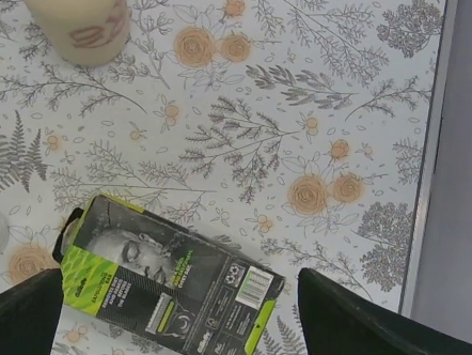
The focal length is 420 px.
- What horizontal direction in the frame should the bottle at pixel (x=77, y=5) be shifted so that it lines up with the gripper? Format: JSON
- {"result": "right"}
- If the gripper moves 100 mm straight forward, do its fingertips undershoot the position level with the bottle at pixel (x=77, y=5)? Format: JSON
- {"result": true}
